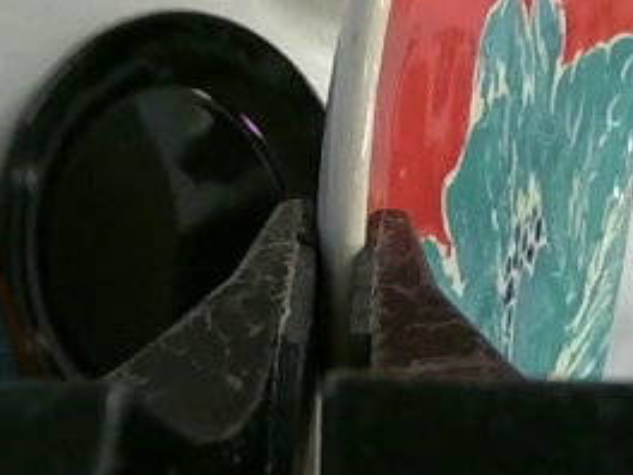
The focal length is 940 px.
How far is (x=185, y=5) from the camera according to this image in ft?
1.084

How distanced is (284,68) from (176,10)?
4.4cm

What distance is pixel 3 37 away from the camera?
27.9 centimetres

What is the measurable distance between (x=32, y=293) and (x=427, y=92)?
0.441ft

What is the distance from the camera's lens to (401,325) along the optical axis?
96 mm

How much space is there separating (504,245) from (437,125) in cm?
5.2

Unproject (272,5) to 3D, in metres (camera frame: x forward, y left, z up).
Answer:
(0.363, 0.017, 0.091)

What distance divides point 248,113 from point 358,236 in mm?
224

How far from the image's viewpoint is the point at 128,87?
30.0 cm

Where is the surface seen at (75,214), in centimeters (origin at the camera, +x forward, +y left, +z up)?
(29.0, 7.2, 0.8)

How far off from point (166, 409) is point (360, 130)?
0.190ft

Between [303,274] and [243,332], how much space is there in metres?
0.020

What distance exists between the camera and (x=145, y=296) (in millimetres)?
309

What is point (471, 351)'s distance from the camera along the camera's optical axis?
0.089 meters

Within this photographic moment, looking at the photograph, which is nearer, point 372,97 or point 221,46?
point 372,97

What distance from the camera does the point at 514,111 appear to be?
22.5 centimetres

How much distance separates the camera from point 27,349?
0.850 feet

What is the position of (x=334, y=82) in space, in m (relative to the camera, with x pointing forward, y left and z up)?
(0.123, -0.002, 0.020)

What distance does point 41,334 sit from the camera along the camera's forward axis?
26.7cm
